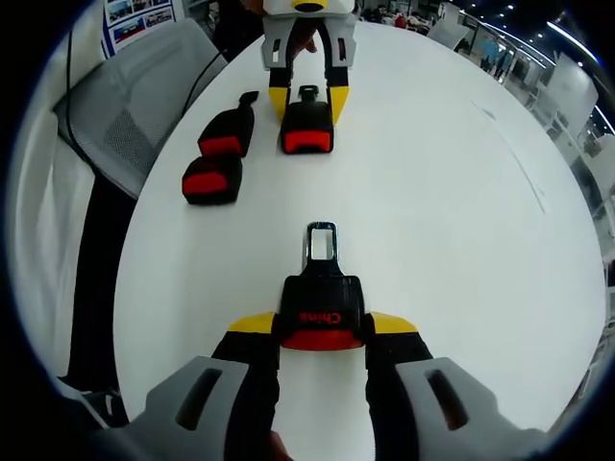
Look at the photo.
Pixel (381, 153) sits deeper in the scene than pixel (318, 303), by 9 centimetres.
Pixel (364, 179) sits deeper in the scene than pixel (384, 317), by 9 centimetres.
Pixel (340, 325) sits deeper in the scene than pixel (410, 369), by 5 centimetres.
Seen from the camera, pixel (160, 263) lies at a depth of 14 centimetres.
